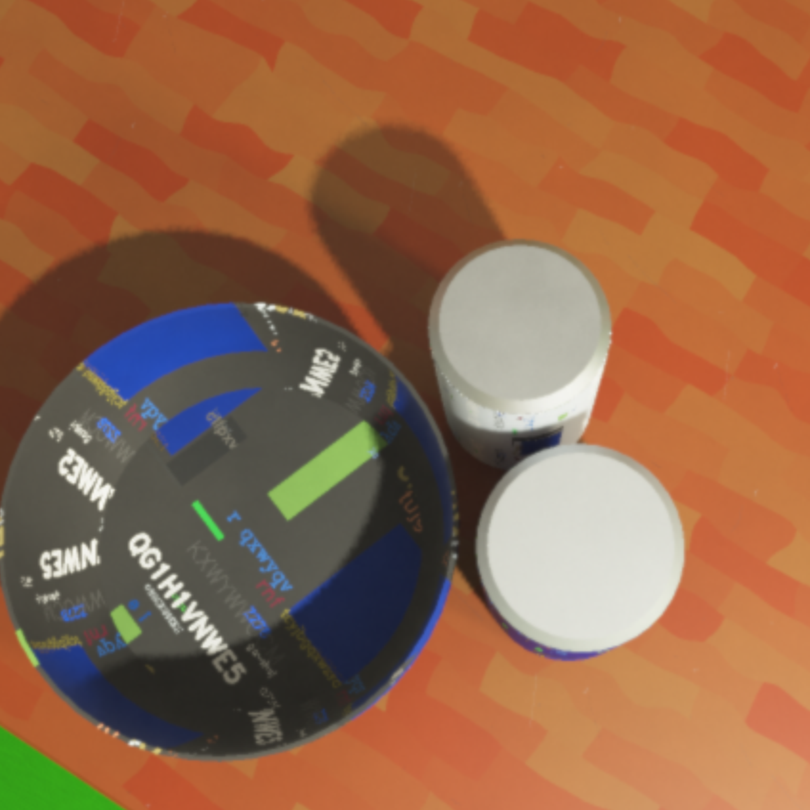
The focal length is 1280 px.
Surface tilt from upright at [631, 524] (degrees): 90°
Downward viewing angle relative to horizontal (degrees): 76°
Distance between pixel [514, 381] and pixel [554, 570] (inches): 2.7 inches
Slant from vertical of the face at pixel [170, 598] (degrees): 90°
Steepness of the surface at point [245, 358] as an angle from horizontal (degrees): 69°
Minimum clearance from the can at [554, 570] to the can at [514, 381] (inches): 0.4 inches
